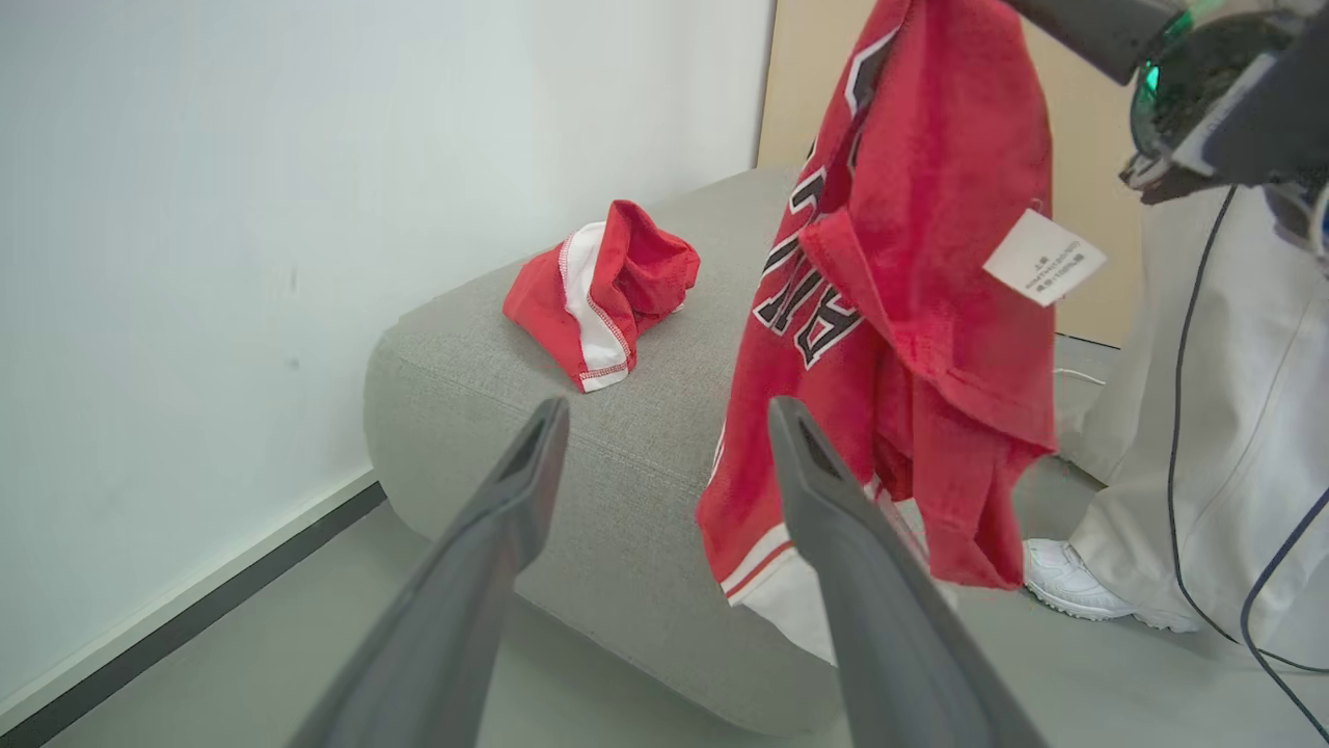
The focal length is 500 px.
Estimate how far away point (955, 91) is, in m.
0.187
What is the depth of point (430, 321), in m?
0.504
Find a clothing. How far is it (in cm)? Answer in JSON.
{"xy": [597, 289], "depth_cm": 39.3}
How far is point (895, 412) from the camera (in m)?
0.238
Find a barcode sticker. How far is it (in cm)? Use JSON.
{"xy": [1045, 261], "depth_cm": 18.2}
